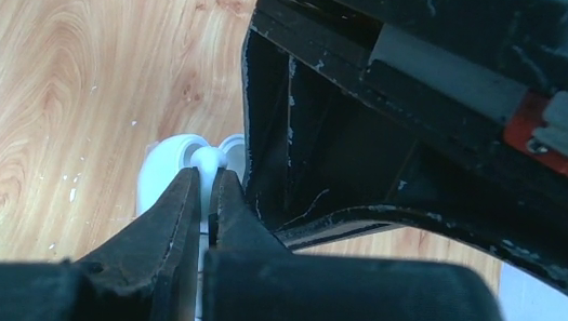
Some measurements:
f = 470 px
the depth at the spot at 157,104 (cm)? 35.8 centimeters
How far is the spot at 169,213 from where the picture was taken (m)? 0.103 meters
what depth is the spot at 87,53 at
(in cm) 32.7 centimeters
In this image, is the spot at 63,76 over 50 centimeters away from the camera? no
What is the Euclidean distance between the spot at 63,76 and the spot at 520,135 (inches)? 12.6 inches
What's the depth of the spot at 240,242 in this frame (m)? 0.088 meters
